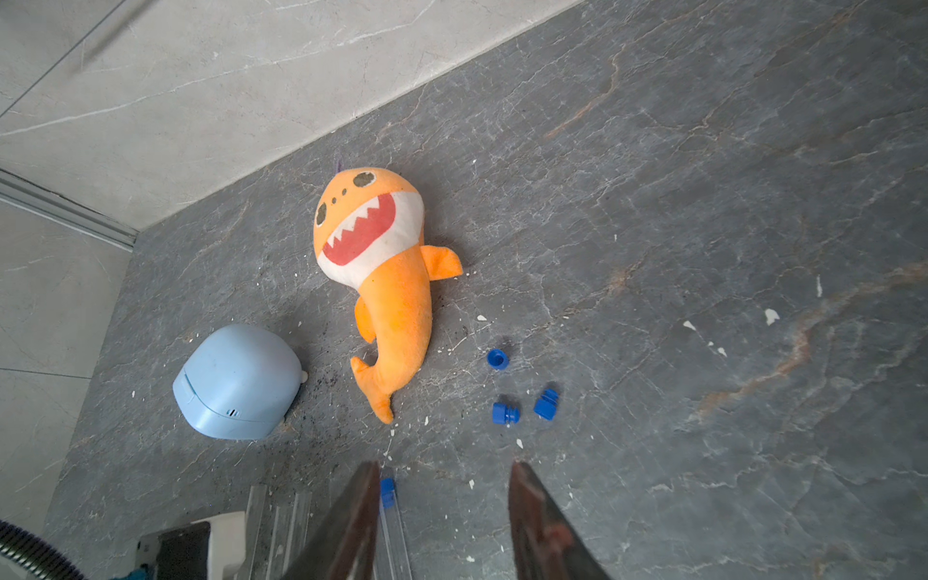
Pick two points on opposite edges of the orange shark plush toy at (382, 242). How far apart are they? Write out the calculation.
Actual size: about 18.2 cm
Opposite edges: (359, 168), (421, 363)
Apparent size = sqrt((421 - 359)^2 + (363 - 168)^2) = 205 px
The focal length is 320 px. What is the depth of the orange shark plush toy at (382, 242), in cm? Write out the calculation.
Distance from the camera = focal length * actual size / apparent size = 320 * 18.2 / 205 = 28.4 cm
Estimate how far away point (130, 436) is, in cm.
46.6
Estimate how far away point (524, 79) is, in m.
0.386
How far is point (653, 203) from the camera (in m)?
0.280
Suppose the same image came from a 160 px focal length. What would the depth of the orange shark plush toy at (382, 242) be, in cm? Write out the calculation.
Distance from the camera = focal length * actual size / apparent size = 160 * 18.2 / 205 = 14.2 cm
